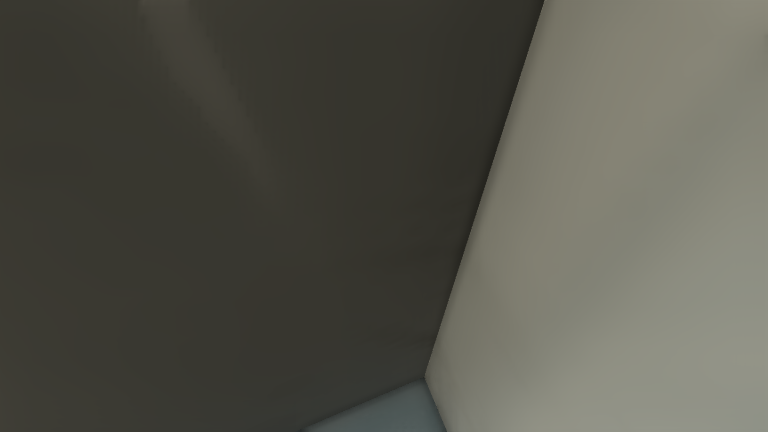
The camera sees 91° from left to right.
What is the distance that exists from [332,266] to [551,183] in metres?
0.099

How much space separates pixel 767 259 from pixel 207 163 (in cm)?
12.8

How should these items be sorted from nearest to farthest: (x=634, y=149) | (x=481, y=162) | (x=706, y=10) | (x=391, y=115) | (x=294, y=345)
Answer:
1. (x=706, y=10)
2. (x=634, y=149)
3. (x=391, y=115)
4. (x=481, y=162)
5. (x=294, y=345)

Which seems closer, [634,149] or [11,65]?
[11,65]

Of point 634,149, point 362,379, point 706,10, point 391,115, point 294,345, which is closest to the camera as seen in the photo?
point 706,10

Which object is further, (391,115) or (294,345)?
(294,345)

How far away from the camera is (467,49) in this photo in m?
0.107

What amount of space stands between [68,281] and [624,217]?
16.6cm

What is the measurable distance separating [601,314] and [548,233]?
0.031m

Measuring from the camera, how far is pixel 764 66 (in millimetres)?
63

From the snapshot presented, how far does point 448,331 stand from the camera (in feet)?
0.987

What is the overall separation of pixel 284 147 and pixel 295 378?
22.8 cm

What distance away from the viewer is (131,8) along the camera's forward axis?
0.071m

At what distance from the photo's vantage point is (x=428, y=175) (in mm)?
147

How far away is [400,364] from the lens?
14.75 inches

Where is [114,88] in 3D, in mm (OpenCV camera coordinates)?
(-57, -27, 81)

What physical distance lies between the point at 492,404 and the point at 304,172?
0.707 ft

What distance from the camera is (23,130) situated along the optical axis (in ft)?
0.264

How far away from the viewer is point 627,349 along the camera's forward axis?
0.378 ft

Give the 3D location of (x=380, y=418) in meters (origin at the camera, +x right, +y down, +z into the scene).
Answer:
(-0.004, 0.239, 0.448)

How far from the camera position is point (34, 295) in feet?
0.390

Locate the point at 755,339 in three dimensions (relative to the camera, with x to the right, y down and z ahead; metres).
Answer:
(0.077, 0.026, 0.078)

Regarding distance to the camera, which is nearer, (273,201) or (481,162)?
(273,201)
